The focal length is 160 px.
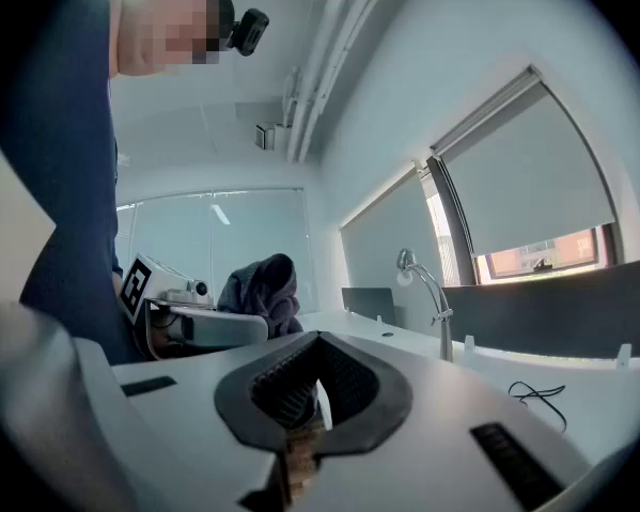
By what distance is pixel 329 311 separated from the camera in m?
1.865

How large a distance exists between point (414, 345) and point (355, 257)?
121.6cm

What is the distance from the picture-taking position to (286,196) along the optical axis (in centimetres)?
212.9

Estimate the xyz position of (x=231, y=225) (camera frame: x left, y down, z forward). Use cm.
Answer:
(112.5, -39.2, 189.0)

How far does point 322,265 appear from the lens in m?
2.065

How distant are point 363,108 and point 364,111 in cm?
4.2

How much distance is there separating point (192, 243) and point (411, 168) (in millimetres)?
2395

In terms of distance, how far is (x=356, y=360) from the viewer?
2.82 inches

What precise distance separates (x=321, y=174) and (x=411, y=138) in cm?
179.6

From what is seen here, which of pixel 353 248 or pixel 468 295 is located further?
pixel 353 248

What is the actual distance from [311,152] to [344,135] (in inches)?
39.52

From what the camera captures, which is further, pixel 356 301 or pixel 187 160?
pixel 187 160

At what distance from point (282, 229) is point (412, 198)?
1552 millimetres

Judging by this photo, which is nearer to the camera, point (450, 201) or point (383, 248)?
point (450, 201)

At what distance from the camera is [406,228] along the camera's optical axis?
1016 millimetres

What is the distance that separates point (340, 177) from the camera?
1686 mm

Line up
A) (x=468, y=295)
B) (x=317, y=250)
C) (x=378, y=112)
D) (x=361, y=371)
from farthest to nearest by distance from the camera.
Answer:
(x=317, y=250) > (x=378, y=112) > (x=468, y=295) > (x=361, y=371)

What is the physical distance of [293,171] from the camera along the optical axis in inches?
86.79

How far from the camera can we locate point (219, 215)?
6.142ft

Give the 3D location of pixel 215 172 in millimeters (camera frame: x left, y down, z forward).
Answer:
(1501, -1189, 1936)

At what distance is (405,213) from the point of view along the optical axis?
101.4 cm

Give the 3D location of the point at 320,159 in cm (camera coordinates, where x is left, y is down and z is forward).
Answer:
(0.6, -152.1, 233.2)

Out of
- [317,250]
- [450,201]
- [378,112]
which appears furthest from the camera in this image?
[317,250]
